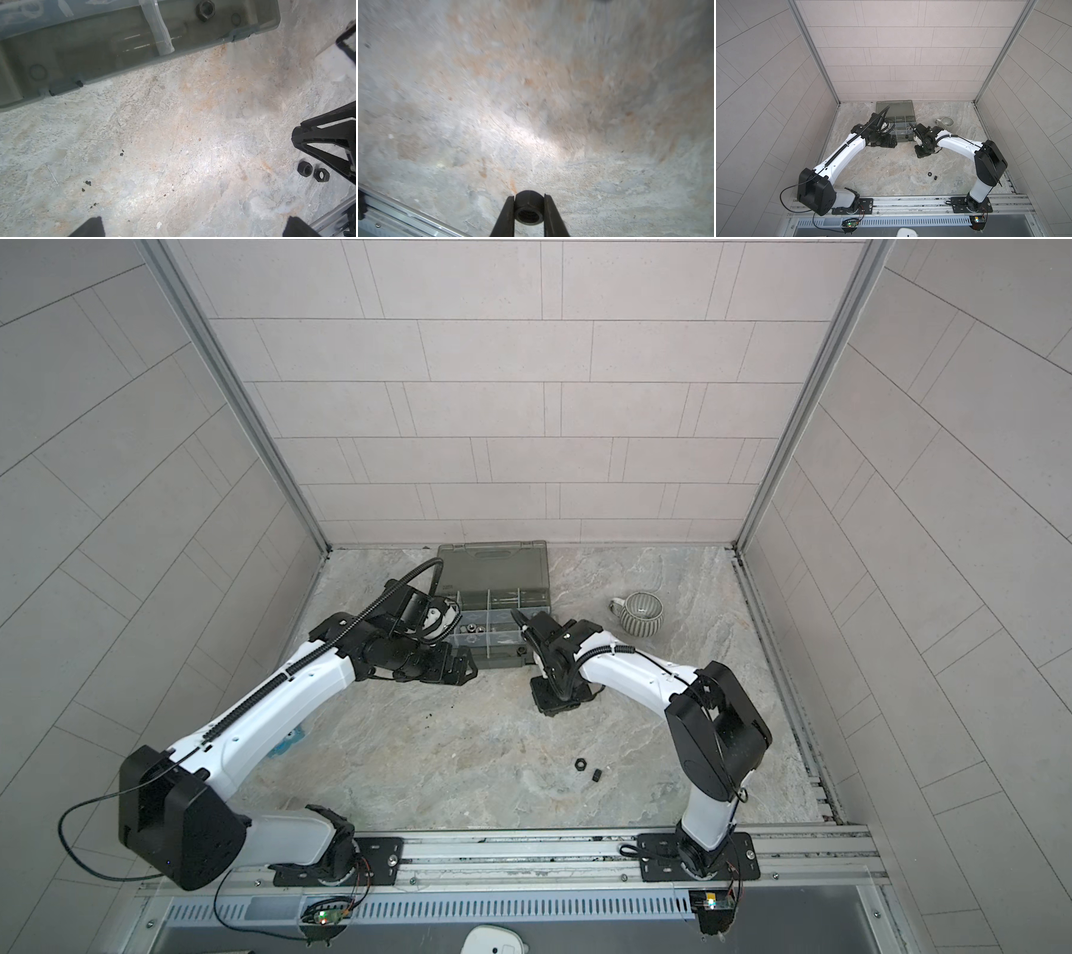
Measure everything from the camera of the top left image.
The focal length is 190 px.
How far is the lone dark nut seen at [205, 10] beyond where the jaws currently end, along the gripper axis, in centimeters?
21.7 cm

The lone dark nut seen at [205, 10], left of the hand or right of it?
right

